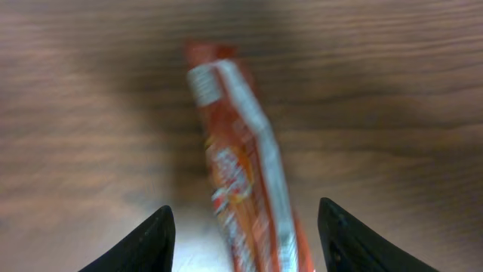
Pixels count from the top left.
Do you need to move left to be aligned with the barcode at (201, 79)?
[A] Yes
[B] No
[A]
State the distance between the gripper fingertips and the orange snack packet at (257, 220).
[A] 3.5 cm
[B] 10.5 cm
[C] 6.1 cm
[C]
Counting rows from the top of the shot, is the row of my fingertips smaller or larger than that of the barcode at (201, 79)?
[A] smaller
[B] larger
[B]
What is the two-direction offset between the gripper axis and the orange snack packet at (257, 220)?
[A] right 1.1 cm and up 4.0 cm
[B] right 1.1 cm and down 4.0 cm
[B]
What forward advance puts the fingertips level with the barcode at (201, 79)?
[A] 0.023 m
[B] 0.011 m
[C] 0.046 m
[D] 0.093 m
[D]
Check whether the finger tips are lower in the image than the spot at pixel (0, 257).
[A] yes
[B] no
[B]
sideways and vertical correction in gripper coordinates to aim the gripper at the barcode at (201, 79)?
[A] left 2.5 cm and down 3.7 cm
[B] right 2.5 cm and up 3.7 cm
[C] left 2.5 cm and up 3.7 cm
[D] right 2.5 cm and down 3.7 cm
[C]
